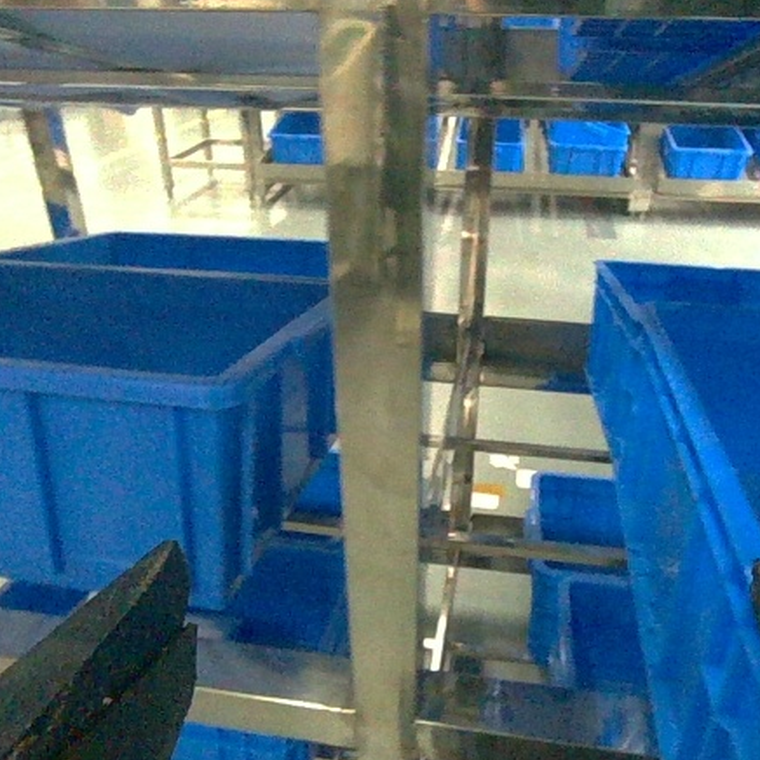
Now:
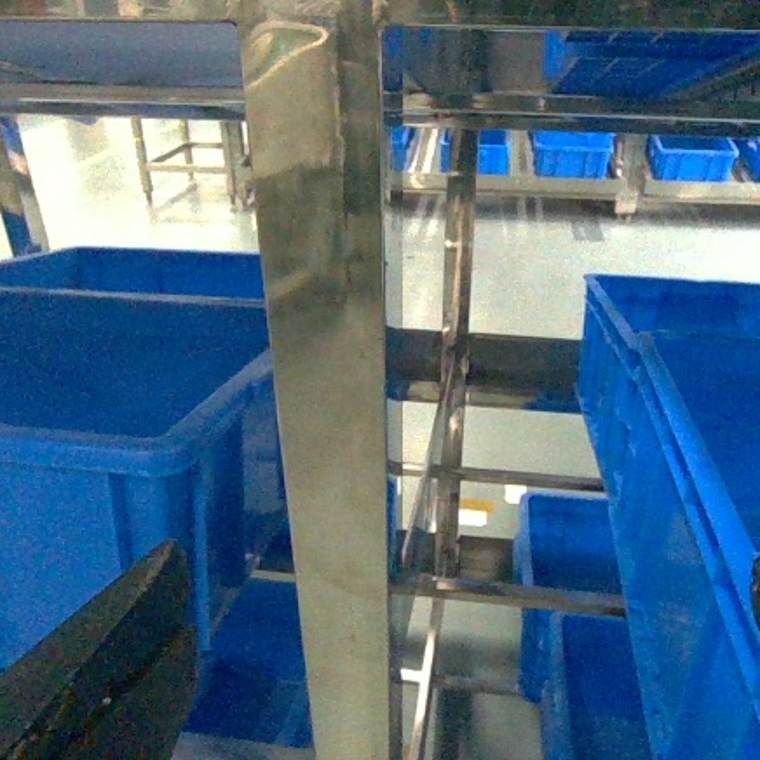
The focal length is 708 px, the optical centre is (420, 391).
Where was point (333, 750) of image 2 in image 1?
[366, 642]
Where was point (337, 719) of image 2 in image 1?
[371, 612]
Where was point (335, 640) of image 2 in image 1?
[372, 536]
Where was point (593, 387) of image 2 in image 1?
[601, 365]
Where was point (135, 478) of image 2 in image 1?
[195, 411]
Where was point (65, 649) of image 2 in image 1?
on the gripper
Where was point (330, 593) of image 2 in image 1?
[370, 492]
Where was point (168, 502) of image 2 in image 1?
[222, 435]
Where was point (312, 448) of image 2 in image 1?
[360, 361]
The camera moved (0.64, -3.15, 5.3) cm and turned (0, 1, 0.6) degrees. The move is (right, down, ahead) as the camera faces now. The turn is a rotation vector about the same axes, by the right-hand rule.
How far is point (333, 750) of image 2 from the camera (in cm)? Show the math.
Same point in image 1: (366, 642)
Lens distortion: small
With the camera's turn undone = (366, 642) rotated by (0, -1, -0.6) degrees = (356, 643)
Shift in y = 643 − 750 = -107 px
Pixels from centre = 643 − 391 = 252 px
Depth = (focal length × move down − pixels from centre × move ahead) ÷ shift = (708 × (-3.15) − 252 × 5.3) ÷ (-107) = (-2230.2 − 1335.6) ÷ (-107) = -3565.8 ÷ (-107) = 33.3 cm
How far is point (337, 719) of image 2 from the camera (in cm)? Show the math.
Same point in image 1: (371, 612)
Lens distortion: small
With the camera's turn undone = (371, 612) rotated by (0, -1, -0.6) degrees = (361, 613)
Shift in y = 613 − 719 = -106 px
Pixels from centre = 613 − 391 = 222 px
Depth = (focal length × move down − pixels from centre × move ahead) ÷ shift = (708 × (-3.15) − 222 × 5.3) ÷ (-106) = (-2230.2 − 1176.6) ÷ (-106) = -3406.8 ÷ (-106) = 32.1 cm
